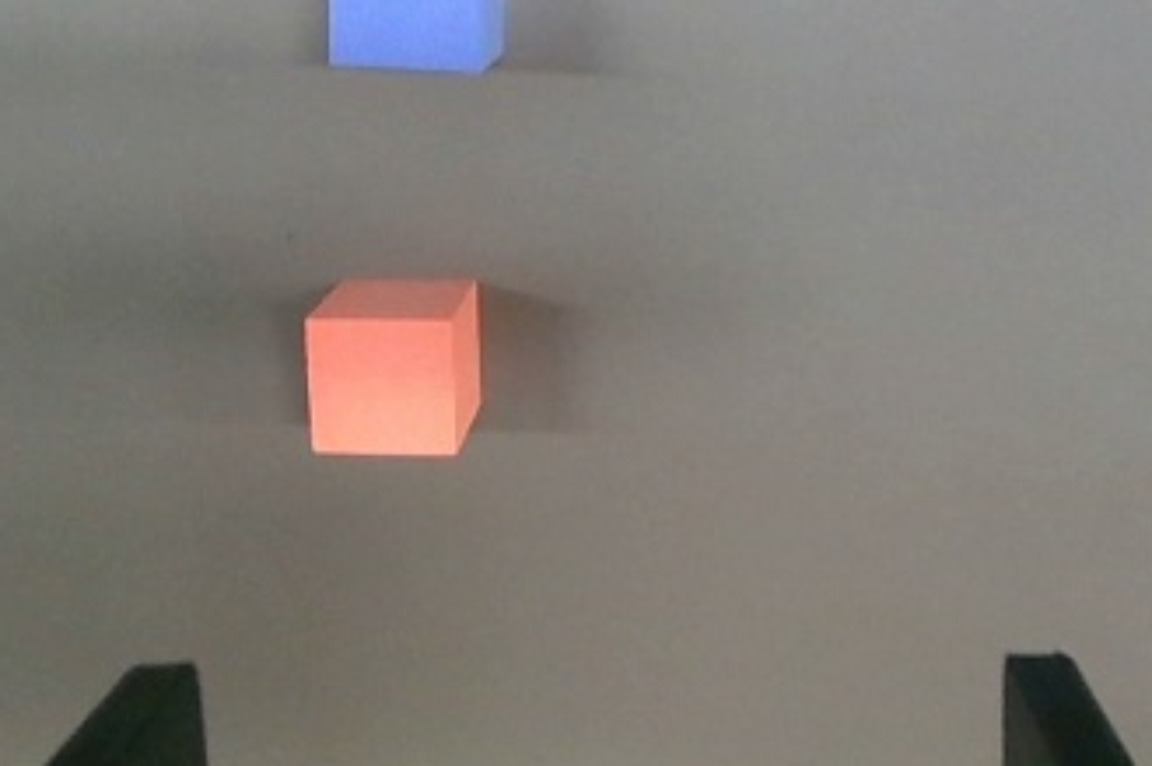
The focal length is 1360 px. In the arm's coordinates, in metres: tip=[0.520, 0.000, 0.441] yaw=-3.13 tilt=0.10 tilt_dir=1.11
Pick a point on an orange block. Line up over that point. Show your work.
Orange block: at (393, 355)
Where the gripper would land: (707, 113)
Offset right in the image ≈ -0.130 m
Offset up in the image ≈ -0.091 m
Image right, in the arm's axes = (cos(yaw), sin(yaw)) = (cos(-3.13), sin(-3.13)) = (-1.000, -0.012)
Image up, in the arm's axes = (-sin(yaw), cos(yaw)) = (0.012, -1.000)
Move = offset right × image right + offset up × image up = -0.130 × (-1.000, -0.012) + (-0.091) × (0.012, -1.000) = (0.129, 0.093) m
New position = tip + move = (0.520, 0.000) + (0.129, 0.093) = (0.649, 0.093) m
Length of the move = √(0.129² + 0.093²) = 0.159 m
Lined up before moving (within 0.02 m)? 0.159 ≥ 0.02, so no
